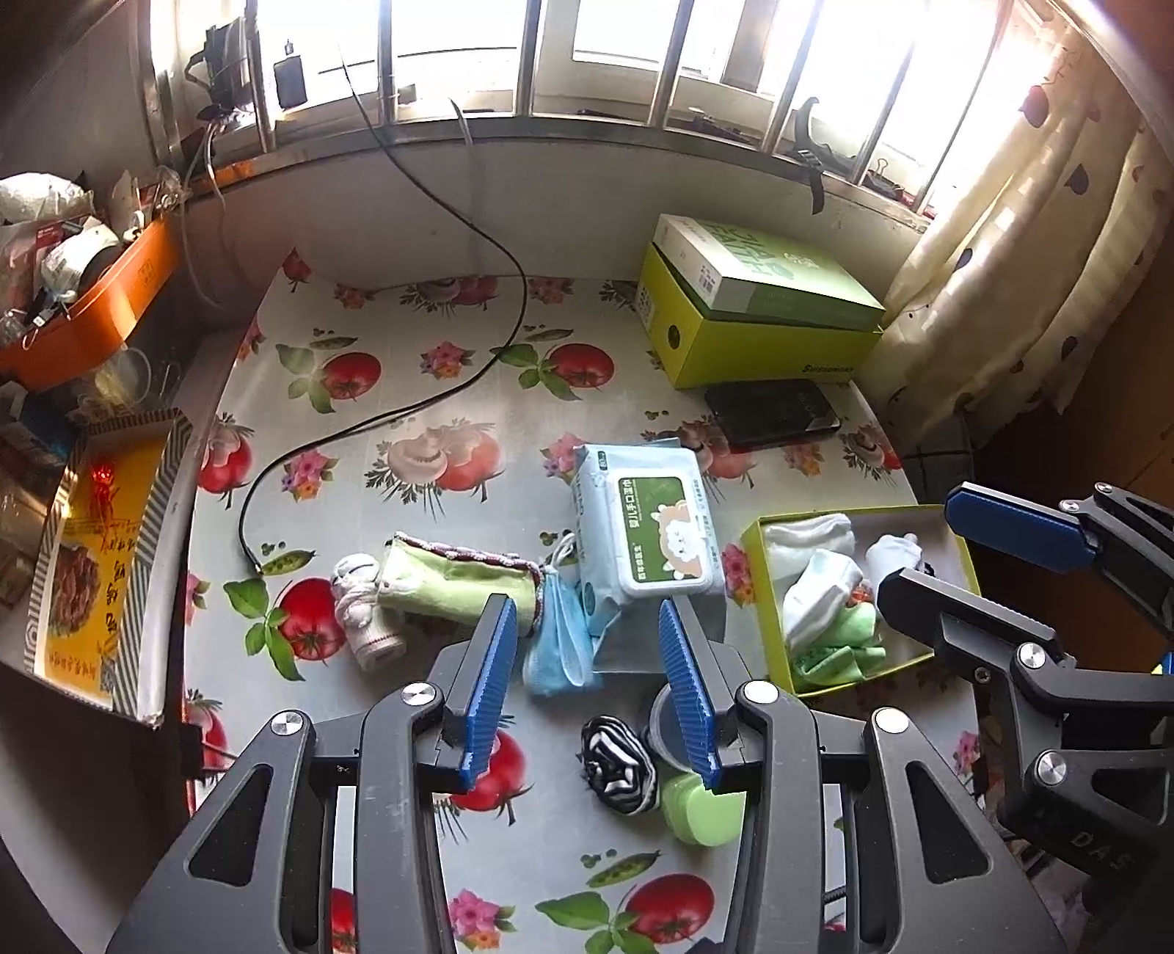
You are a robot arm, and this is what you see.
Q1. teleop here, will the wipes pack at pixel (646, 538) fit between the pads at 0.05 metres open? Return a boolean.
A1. false

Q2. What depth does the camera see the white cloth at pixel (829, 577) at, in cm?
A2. 30.8 centimetres

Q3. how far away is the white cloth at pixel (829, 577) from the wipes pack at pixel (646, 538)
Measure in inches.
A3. 6.0 inches

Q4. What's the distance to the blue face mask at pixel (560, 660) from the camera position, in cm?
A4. 29.4 centimetres

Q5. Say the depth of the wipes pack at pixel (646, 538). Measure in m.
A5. 0.299 metres

